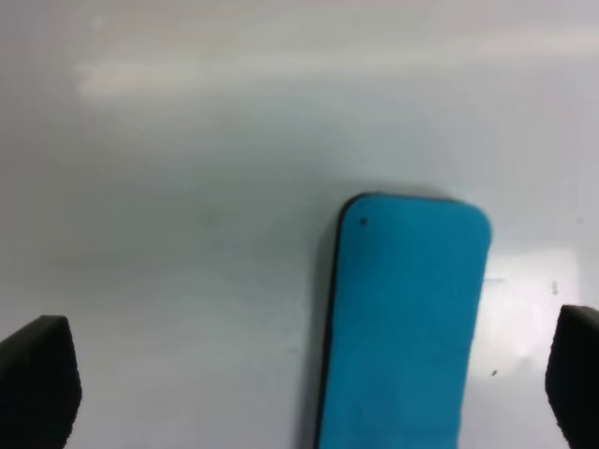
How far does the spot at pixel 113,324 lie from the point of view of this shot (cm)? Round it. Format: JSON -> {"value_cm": 22}
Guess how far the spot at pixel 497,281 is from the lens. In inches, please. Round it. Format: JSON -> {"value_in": 9}
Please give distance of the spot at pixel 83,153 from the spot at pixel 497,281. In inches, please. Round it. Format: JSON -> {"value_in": 6}
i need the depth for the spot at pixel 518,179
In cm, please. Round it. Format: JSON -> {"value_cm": 22}
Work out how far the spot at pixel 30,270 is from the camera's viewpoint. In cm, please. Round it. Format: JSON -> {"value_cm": 22}
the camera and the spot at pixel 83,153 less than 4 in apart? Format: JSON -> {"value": false}
